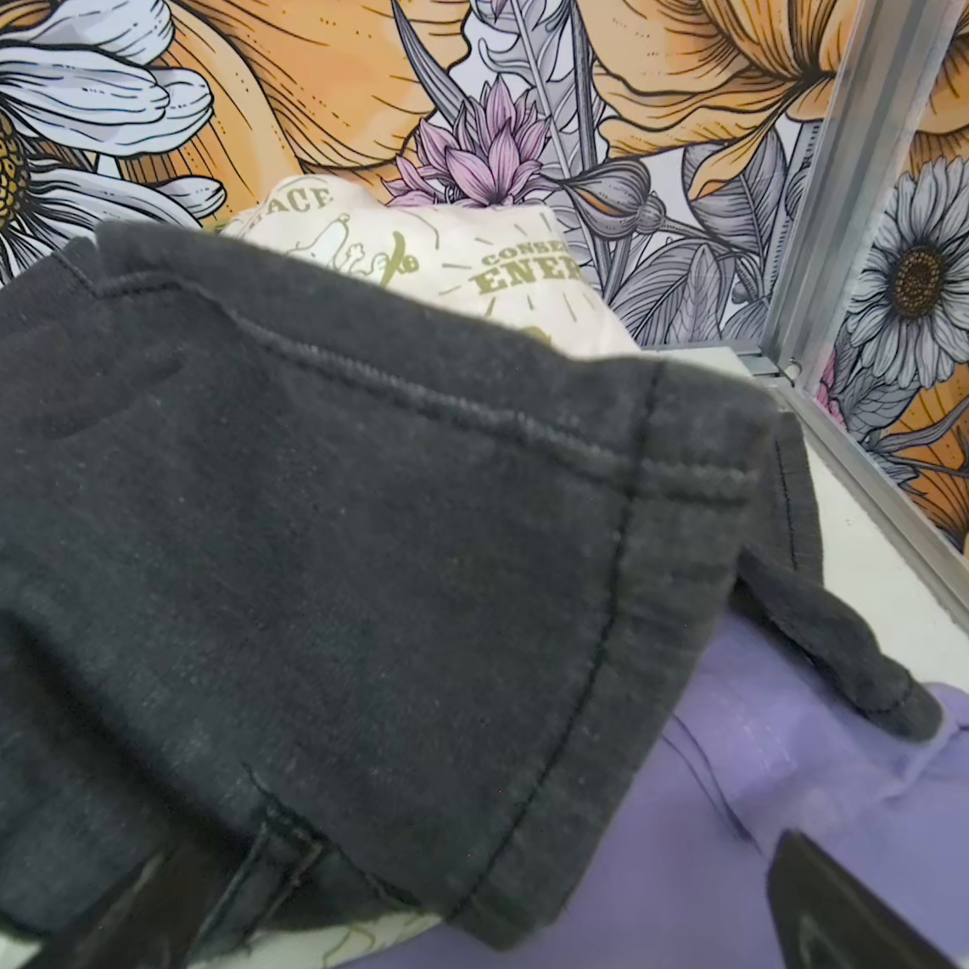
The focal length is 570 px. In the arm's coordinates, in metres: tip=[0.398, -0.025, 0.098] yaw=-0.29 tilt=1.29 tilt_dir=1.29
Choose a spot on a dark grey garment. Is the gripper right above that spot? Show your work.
Dark grey garment: pixel (282, 578)
Spot straight below the gripper: (480, 898)
Gap right in the image ~ -0.036 m
Gap up in the image ~ 0.041 m
Image right, in the arm's axes = (cos(yaw), sin(yaw)) = (cos(-0.29), sin(-0.29)) = (0.958, -0.286)
Image up, in the arm's axes = (-sin(yaw), cos(yaw)) = (0.286, 0.958)
Move = gap right * image right + gap up * image up = -0.036 * (0.958, -0.286) + 0.041 * (0.286, 0.958) = (-0.023, 0.050) m
New position = tip + move = (0.398, -0.025) + (-0.023, 0.050) = (0.375, 0.025) m
Length of the move = sqrt((-0.023)**2 + 0.050**2) = 0.055 m
Lined up (within 0.02 m)? 0.055 >= 0.02, so no
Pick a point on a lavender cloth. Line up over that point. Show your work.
Lavender cloth: pixel (943, 818)
Spot straight below the gripper: (480, 898)
Gap right in the image ~ 0.122 m
Gap up in the image ~ 0.027 m
Image right, in the arm's axes = (cos(yaw), sin(yaw)) = (cos(-0.29), sin(-0.29)) = (0.958, -0.286)
Image up, in the arm's axes = (-sin(yaw), cos(yaw)) = (0.286, 0.958)
Move = gap right * image right + gap up * image up = 0.122 * (0.958, -0.286) + 0.027 * (0.286, 0.958) = (0.125, -0.009) m
New position = tip + move = (0.398, -0.025) + (0.125, -0.009) = (0.523, -0.034) m
Length of the move = sqrt(0.125**2 + (-0.009)**2) = 0.125 m
Lined up before moving (within 0.02 m)? 0.125 >= 0.02, so no
